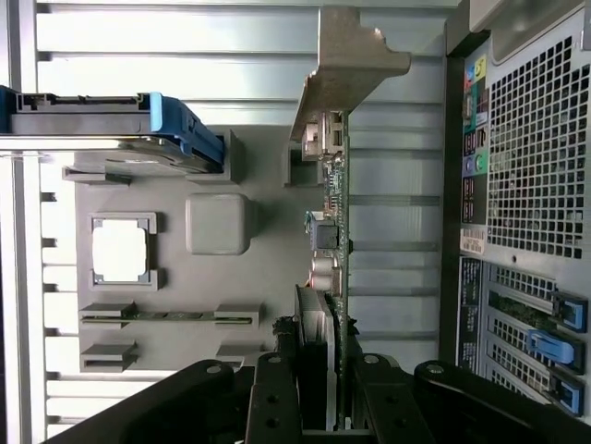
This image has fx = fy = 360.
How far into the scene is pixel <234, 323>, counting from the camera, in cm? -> Approx. 29.1cm.
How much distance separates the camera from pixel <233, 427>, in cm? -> Approx. 10.0cm.
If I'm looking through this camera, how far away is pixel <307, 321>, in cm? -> Approx. 13.2cm.
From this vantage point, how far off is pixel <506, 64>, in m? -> Approx. 0.235m.
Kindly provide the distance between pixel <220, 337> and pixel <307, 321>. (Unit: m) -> Approx. 0.202m.
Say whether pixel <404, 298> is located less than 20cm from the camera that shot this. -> No.
